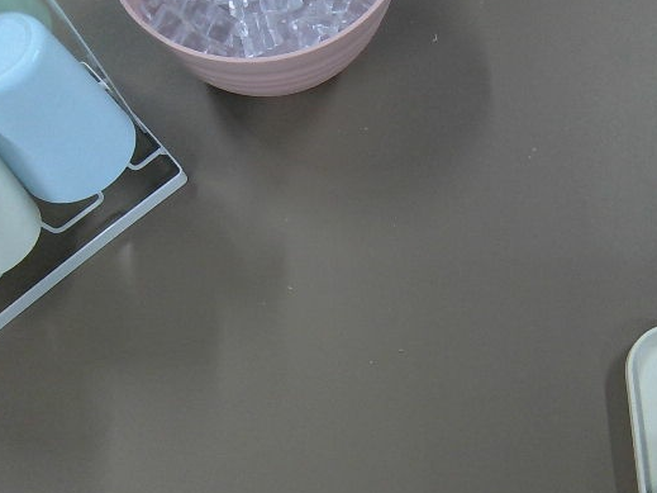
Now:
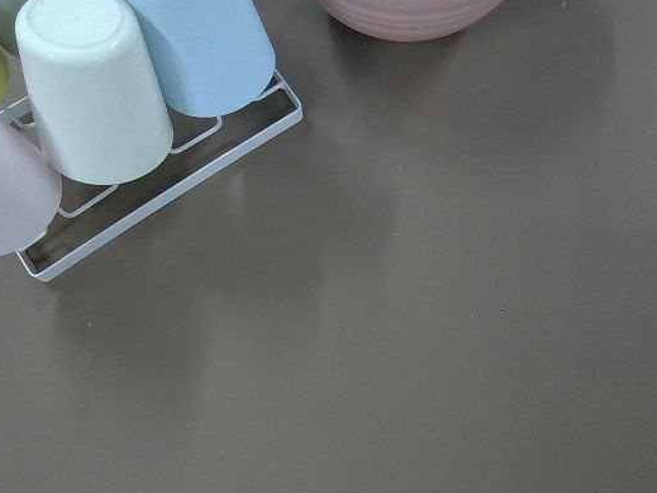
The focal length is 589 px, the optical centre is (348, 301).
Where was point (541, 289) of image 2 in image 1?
[437, 326]
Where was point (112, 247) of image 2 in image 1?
[4, 334]
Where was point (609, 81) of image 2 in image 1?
[486, 110]
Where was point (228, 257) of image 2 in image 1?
[123, 331]
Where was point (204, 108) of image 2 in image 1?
[63, 194]
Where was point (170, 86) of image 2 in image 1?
[25, 178]
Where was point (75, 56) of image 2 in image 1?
out of view
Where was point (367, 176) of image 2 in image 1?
[256, 232]
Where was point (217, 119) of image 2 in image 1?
[96, 196]
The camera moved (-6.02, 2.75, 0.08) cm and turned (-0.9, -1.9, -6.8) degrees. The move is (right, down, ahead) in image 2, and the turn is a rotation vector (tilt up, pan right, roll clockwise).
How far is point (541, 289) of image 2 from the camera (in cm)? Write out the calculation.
Same point in image 1: (437, 326)
Lens distortion: small
Corrected for the turn = (437, 326) rotated by (0.9, 1.9, 6.8) degrees = (454, 328)
Disparity in x = 454 - 541 = -87 px
Pixels from centre = 454 - 348 = 106 px
Depth = (focal length · move right - pixels from centre · move ahead) / disparity = (589 · (-6.02) - 106 · 0.08) / (-87) = (-3545.78 - 8.48) / (-87) = -3554.26 / (-87) = 40.9 cm
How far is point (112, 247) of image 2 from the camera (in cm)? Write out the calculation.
Same point in image 1: (4, 334)
Lens distortion: small
Corrected for the turn = (4, 334) rotated by (0.9, 1.9, 6.8) degrees = (29, 285)
Disparity in x = 29 - 112 = -83 px
Pixels from centre = 29 - 348 = -319 px
Depth = (focal length · move right - pixels from centre · move ahead) / disparity = (589 · (-6.02) - (-319) · 0.08) / (-83) = (-3545.78 - (-25.52)) / (-83) = -3520.26 / (-83) = 42.4 cm
